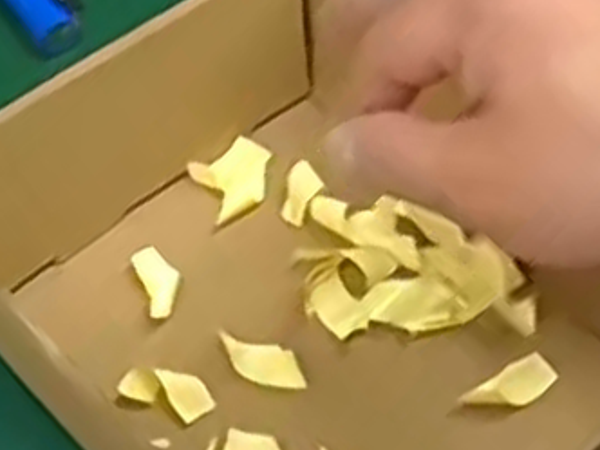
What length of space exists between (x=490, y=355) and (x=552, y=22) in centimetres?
17.9

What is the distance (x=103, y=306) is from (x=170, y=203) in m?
0.051

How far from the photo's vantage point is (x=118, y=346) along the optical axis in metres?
0.424

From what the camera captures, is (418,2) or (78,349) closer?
(418,2)

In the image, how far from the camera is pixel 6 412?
410 millimetres

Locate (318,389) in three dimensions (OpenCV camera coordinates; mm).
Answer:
(6, 56, 417)

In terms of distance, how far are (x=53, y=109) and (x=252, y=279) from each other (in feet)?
0.307

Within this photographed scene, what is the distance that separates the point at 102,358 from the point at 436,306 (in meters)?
0.119

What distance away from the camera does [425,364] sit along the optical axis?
432 mm

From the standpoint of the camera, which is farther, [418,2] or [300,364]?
[300,364]

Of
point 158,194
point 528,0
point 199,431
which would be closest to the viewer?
point 528,0

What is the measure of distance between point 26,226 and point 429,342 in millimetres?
148

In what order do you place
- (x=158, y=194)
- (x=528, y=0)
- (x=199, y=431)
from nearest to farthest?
(x=528, y=0), (x=199, y=431), (x=158, y=194)

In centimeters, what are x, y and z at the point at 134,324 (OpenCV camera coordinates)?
(-5.9, 3.5, 43.0)

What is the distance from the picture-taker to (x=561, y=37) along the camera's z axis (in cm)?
28.1

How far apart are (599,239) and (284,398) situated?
0.510ft

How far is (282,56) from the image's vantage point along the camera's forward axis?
1.554ft

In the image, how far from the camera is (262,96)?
478mm

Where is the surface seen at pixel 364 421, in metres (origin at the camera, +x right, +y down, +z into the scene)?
(0.022, 0.067, 0.415)

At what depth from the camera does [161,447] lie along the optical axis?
0.402 metres

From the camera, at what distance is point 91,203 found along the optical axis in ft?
1.476

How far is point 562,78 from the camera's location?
0.922 ft

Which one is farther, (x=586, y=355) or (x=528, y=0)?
(x=586, y=355)
